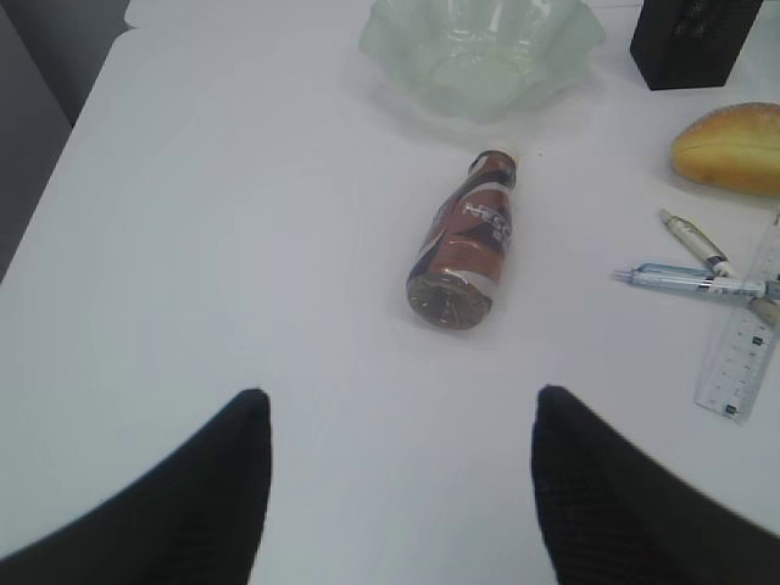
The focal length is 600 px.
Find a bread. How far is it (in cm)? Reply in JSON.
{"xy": [729, 151], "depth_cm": 45.3}
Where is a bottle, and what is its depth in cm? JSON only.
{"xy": [456, 273], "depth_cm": 36.9}
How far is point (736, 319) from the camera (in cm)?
40.9
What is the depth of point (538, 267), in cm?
44.4
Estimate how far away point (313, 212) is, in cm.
48.7
